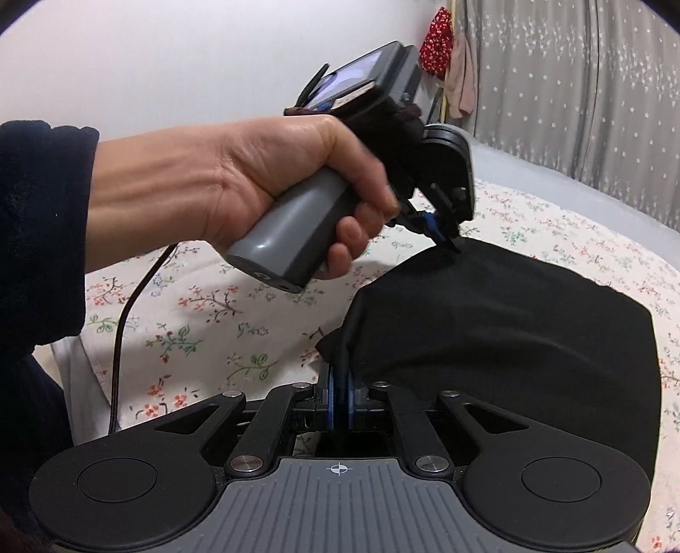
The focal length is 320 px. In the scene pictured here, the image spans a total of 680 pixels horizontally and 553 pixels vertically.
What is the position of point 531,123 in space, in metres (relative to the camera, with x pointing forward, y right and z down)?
(1.557, 1.200, -1.092)

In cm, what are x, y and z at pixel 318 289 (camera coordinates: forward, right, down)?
(28.4, -2.2, -0.4)

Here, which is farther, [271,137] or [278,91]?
[278,91]

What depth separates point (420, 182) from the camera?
0.23m

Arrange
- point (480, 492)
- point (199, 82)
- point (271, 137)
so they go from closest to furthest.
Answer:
point (480, 492), point (271, 137), point (199, 82)

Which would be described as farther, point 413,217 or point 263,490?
point 413,217

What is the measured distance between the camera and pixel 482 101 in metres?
1.71

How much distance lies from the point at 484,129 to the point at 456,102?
26.9 cm

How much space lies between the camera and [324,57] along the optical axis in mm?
1309

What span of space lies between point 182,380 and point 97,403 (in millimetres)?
73

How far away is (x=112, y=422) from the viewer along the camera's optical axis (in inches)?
6.10

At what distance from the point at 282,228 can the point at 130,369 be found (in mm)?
161

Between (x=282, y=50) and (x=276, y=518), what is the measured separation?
1.61m

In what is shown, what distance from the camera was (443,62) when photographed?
5.433 feet

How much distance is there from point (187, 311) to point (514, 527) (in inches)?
10.78

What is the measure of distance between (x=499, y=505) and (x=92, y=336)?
1.005 ft

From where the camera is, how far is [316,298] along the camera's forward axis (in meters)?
0.27

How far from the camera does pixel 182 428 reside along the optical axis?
0.07 meters

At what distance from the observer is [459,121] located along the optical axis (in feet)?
6.22

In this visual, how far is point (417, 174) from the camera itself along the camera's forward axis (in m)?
0.22

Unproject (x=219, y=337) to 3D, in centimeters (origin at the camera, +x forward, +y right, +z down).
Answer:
(23.2, -9.6, 3.4)

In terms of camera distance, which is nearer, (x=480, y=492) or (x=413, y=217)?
(x=480, y=492)

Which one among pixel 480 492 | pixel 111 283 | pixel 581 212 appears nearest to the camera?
pixel 480 492
